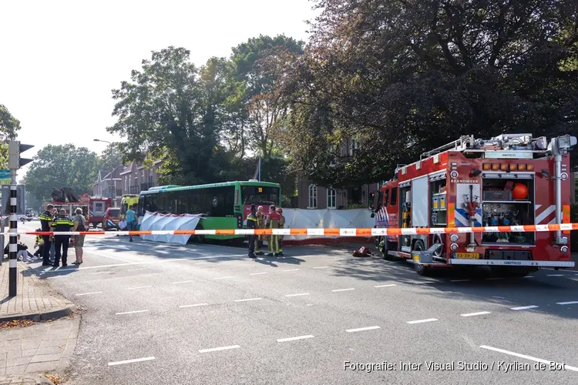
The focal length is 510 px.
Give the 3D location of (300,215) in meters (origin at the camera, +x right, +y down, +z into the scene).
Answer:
(0.55, 1.11, 24.95)

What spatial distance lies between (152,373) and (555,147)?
29.5 ft

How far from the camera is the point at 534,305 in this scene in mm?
8336

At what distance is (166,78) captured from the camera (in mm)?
41781

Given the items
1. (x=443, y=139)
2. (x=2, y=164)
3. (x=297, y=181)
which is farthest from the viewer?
(x=297, y=181)

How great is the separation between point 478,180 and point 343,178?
17207 millimetres

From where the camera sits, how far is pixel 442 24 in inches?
755

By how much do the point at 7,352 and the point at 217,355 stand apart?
7.88ft

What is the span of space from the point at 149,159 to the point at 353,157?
2757 cm

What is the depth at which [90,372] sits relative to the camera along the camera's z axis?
202 inches

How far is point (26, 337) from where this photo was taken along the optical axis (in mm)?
6418

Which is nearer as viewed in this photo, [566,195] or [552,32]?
[566,195]

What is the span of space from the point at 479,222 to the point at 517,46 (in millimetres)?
12443

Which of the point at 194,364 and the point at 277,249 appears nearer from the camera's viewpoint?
the point at 194,364

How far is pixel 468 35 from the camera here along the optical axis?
19.8 m

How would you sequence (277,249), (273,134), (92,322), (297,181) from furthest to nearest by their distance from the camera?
(297,181) → (273,134) → (277,249) → (92,322)

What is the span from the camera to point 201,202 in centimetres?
2628

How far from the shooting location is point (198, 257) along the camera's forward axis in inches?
669

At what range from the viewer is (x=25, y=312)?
24.7 feet

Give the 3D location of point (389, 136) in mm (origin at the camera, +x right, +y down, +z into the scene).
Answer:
(3768, -2093, 19125)

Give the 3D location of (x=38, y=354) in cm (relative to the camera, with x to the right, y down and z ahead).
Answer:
(-277, 180, 566)

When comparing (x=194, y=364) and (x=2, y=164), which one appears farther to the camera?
(x=2, y=164)

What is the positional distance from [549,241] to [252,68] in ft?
148
